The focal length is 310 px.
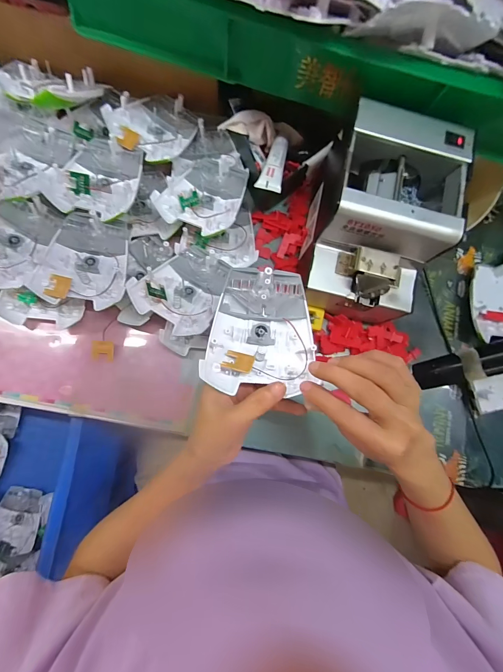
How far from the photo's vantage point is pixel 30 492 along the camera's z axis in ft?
2.002

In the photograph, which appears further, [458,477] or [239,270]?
[458,477]

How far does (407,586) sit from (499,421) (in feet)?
0.917

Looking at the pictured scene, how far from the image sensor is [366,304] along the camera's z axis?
34.6 cm

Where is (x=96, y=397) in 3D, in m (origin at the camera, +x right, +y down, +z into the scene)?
(-0.189, 0.075, 0.372)

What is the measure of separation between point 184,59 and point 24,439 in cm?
71.7

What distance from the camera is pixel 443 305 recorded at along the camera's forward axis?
1.393ft

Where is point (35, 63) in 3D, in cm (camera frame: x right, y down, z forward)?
(-27.2, -34.3, 38.5)

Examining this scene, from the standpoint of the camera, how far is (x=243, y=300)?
274 millimetres

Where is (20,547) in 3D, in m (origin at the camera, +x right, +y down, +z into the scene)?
(-0.445, 0.407, 0.588)

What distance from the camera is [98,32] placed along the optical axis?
315 millimetres

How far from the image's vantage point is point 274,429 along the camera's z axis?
0.384m

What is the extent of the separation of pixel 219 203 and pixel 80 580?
16.58 inches

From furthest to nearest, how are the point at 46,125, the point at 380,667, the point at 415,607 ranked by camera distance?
the point at 46,125, the point at 415,607, the point at 380,667

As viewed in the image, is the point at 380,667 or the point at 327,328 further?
the point at 327,328

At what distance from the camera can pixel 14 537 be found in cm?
58.9

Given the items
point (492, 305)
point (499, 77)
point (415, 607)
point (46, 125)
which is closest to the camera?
point (415, 607)

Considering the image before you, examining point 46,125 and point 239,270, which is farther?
point 46,125

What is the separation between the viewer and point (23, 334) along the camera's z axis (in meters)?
0.368

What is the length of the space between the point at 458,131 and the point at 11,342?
536 mm

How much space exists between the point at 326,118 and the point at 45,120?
34.6 centimetres

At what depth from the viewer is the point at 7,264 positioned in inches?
13.27

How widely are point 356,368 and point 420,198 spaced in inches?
10.04
